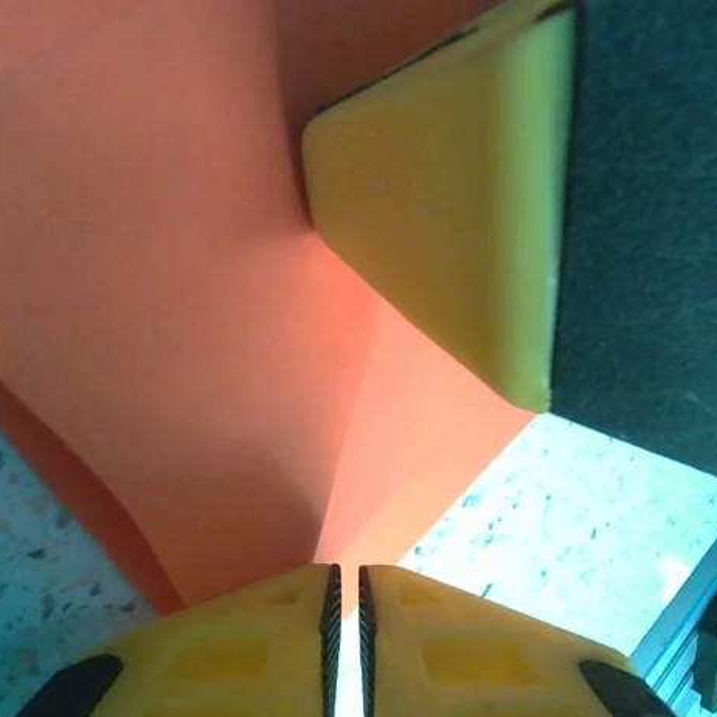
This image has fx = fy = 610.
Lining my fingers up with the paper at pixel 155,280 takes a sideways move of 1 inch left.
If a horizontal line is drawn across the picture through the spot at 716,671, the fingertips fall above it.
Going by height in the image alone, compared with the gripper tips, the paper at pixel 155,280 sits higher.
